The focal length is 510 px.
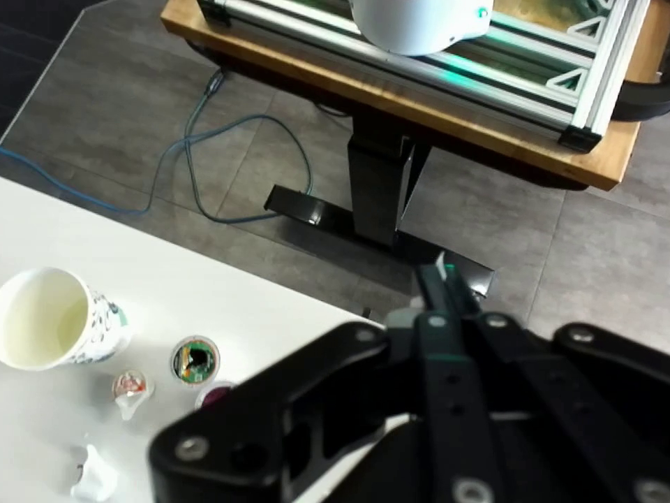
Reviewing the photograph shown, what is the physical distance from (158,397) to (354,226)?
34.32 inches

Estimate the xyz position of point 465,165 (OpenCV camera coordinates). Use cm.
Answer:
(38.4, -25.3, 149.9)

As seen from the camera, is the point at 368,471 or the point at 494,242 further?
the point at 494,242

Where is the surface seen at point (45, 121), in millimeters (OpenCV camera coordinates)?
(-892, -401, 1592)

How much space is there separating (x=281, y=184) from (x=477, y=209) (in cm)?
57.1

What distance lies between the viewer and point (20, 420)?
0.52 meters

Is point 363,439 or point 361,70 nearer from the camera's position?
point 363,439

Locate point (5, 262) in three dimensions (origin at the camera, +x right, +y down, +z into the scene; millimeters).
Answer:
(-358, 12, 561)

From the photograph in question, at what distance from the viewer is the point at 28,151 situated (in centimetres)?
156.4

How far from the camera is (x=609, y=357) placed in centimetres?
11.1

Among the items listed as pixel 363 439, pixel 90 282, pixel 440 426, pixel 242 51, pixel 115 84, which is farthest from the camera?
pixel 115 84

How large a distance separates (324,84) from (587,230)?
3.517ft

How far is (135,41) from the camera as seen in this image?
5.450 ft

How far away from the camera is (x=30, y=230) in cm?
56.9

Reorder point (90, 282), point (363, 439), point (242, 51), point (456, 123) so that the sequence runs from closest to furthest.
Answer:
point (363, 439) → point (90, 282) → point (456, 123) → point (242, 51)

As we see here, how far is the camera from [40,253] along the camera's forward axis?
22.10 inches

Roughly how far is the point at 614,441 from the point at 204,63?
5.682 ft

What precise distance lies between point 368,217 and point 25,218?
69.8 cm

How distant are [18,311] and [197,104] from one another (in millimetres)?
1250

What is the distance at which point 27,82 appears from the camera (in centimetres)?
162.9

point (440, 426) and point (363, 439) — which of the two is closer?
point (440, 426)

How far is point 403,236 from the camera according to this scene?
1309mm

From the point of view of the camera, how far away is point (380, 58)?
1.960ft
